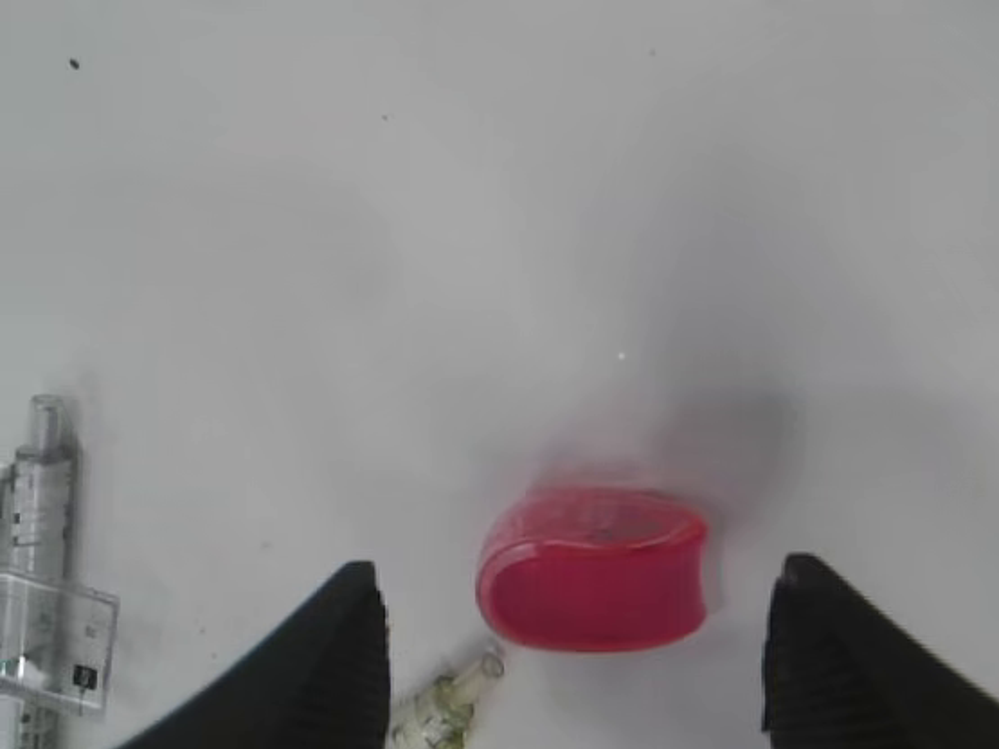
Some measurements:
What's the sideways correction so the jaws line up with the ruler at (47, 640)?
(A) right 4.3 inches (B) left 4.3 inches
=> (B)
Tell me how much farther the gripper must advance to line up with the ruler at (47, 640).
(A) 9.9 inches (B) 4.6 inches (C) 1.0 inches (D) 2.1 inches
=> (D)
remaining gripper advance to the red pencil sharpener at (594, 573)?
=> 0.8 inches
